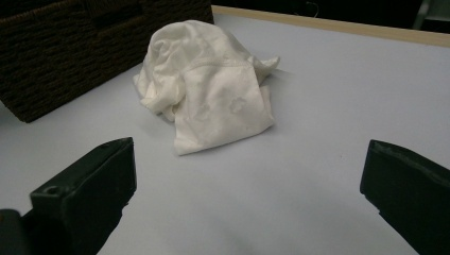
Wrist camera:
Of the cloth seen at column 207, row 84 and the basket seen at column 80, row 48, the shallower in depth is the cloth.
